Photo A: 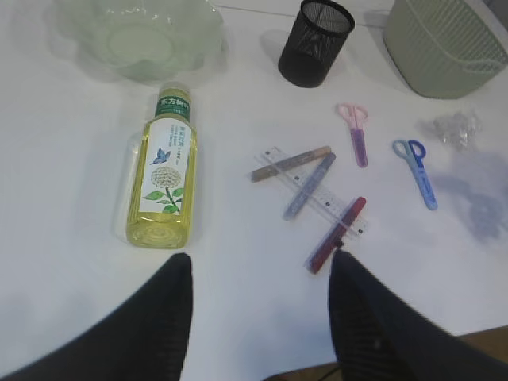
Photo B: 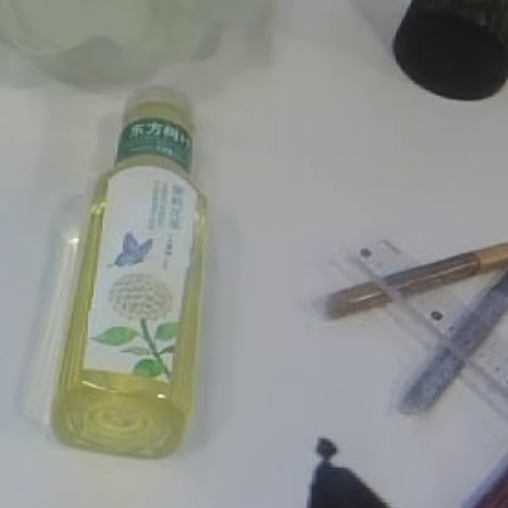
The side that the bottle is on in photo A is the left.
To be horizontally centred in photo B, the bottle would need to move right.
